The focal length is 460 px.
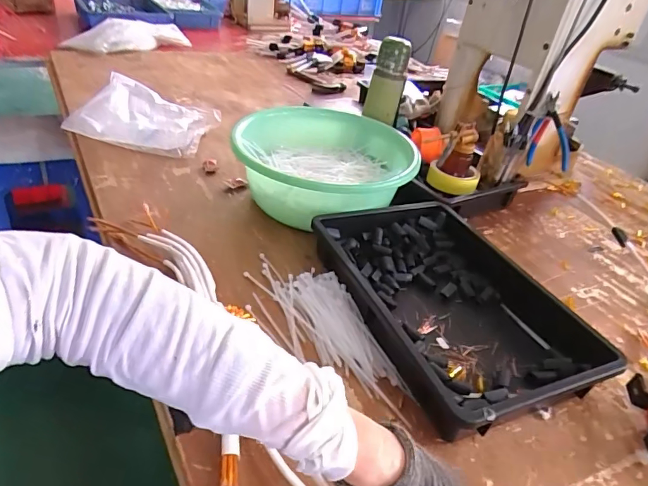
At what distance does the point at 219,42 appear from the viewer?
5.628 feet

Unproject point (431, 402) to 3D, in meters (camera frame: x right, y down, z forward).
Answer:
(0.113, 0.168, 0.485)

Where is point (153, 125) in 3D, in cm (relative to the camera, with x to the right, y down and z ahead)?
(-32.7, -22.5, 88.0)

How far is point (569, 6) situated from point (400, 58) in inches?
11.85

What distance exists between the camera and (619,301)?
719 mm

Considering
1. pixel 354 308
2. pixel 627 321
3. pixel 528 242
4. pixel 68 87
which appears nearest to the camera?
pixel 354 308

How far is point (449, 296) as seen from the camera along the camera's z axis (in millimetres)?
660

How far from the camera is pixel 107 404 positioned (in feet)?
3.987

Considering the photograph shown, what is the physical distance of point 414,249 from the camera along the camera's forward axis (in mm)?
727

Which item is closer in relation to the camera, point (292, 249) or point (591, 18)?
point (292, 249)

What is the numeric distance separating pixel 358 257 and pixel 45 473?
1043mm

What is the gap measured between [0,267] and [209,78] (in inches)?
47.37

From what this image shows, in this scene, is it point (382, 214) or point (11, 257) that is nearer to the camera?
point (11, 257)

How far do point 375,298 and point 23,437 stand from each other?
3.643 feet

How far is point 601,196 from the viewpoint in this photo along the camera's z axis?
3.351ft

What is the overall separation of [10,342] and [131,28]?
4.960 ft

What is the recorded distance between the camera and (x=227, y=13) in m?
1.996

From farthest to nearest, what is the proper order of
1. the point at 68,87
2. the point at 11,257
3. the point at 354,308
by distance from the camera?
the point at 68,87
the point at 354,308
the point at 11,257

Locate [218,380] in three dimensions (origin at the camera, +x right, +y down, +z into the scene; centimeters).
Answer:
(-6.2, 8.0, 26.6)

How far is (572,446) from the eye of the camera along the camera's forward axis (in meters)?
0.495

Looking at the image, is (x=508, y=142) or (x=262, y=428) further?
(x=508, y=142)

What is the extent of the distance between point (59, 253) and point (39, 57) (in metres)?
1.299

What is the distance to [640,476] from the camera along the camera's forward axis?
1.561 feet
